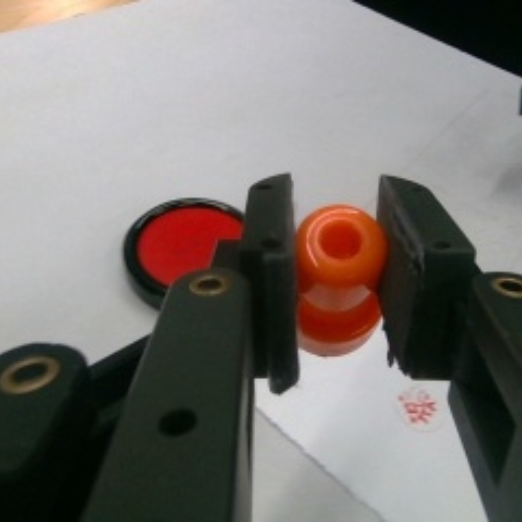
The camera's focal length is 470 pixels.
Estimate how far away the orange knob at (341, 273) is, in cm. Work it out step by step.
True size ~ 3.3 cm
Opposite edges: (341, 205), (341, 353)
Apparent size = 353 - 205 = 148 px
Distance from the camera = focal length * true size / apparent size = 470 * 3.3 / 148 = 10.5 cm
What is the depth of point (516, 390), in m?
0.061
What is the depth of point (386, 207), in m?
0.105
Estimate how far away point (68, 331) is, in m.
0.198
